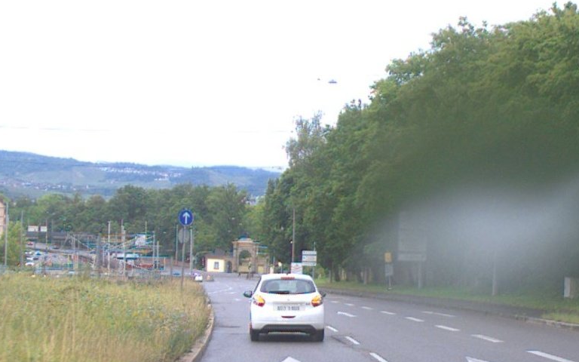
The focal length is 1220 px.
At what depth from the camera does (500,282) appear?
62.8 m

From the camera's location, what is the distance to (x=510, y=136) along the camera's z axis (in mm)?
51023

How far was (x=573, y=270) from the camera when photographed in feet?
173

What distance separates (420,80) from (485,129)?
72.2 ft

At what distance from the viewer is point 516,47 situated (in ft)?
173

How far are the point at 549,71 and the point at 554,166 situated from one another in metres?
8.59

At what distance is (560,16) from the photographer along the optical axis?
46.5m

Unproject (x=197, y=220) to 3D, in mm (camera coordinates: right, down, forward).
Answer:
(-3515, 1474, 47229)

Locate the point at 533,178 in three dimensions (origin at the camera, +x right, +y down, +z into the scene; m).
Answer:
(8.44, -0.10, 41.85)

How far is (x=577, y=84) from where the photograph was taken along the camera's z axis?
4238 cm

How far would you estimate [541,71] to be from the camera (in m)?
49.6

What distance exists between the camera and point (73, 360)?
12.8 m

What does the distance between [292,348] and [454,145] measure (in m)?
45.5

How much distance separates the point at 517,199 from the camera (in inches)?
1728

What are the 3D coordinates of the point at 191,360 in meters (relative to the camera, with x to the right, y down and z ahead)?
(-1.61, 2.78, 19.86)
